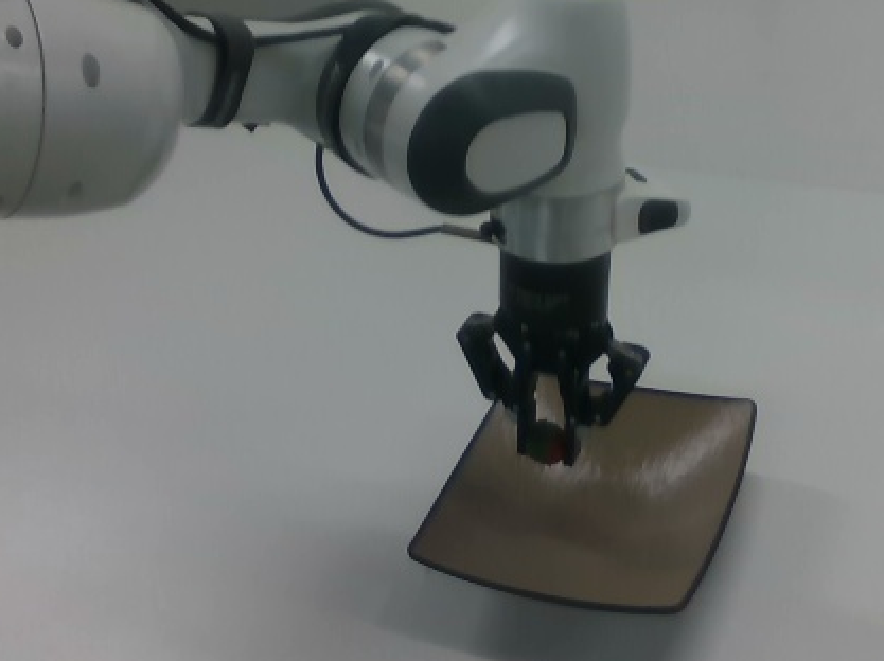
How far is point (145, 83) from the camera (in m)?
0.58
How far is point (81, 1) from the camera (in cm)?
57.6
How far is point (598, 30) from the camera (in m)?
0.75
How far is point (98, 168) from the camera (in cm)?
57.1
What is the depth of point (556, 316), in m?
0.84
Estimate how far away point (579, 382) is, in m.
0.89
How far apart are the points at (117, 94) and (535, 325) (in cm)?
35.8
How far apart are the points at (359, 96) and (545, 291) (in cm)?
18.5
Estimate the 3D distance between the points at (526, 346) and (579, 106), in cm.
19.2
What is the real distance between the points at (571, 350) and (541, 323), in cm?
4.1
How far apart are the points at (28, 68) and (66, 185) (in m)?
0.06
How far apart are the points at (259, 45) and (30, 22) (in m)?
0.20
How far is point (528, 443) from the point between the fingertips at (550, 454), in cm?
1.7
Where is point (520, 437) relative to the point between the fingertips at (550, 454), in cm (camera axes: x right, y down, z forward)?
-2.2, -1.4, -1.1
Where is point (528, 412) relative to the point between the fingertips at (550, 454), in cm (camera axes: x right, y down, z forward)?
-1.6, -3.3, -1.3
